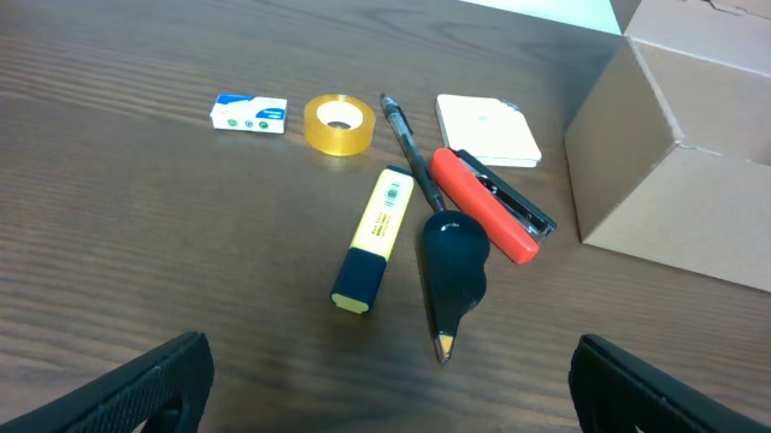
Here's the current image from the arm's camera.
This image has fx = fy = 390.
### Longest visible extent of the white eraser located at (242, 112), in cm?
5.3 centimeters.

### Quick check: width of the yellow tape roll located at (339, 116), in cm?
5.3 centimeters.

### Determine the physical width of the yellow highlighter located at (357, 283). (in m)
0.024 meters.

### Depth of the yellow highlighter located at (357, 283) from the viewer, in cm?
21.9 centimeters.

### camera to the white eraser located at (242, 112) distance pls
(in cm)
29.3 centimeters.

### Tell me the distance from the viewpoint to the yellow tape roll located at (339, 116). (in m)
0.311 meters.

